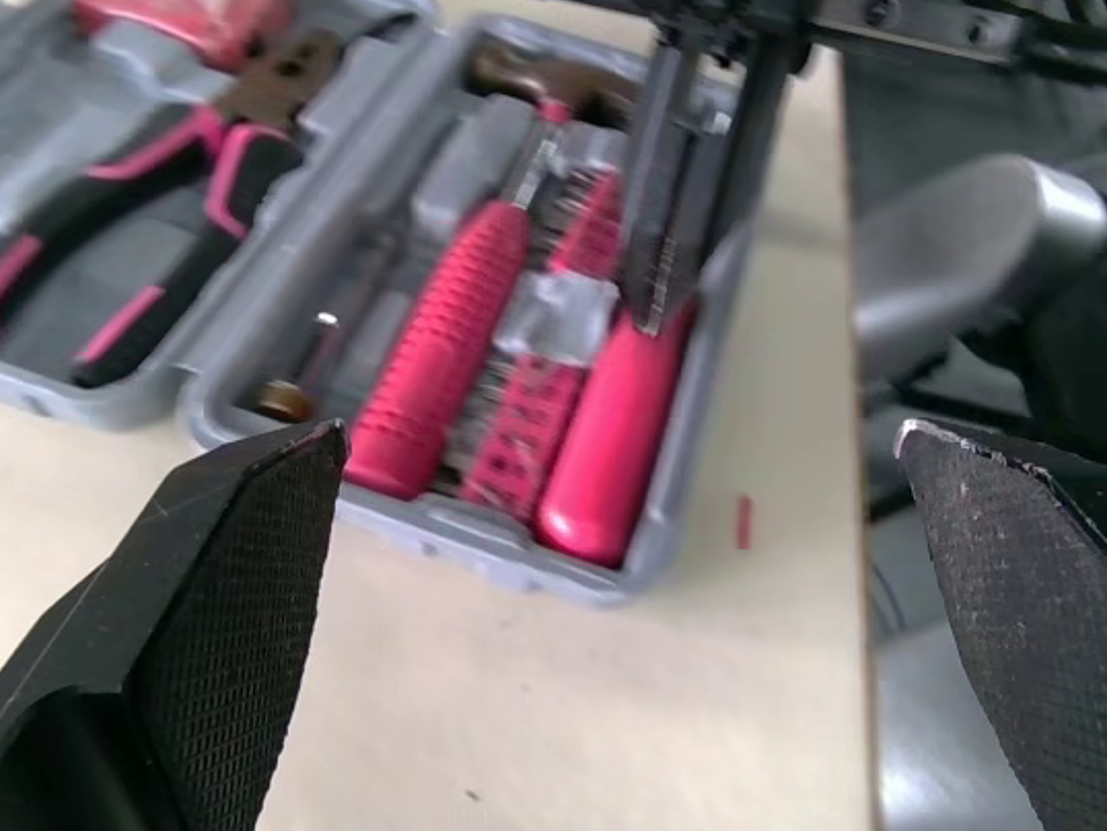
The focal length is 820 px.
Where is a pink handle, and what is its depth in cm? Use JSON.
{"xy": [593, 498], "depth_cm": 18.1}
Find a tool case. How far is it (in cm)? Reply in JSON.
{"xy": [17, 101], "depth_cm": 24.3}
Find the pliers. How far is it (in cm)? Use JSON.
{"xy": [235, 136], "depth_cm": 23.0}
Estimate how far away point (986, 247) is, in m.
0.372
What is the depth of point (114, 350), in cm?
18.4
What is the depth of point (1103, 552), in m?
0.066
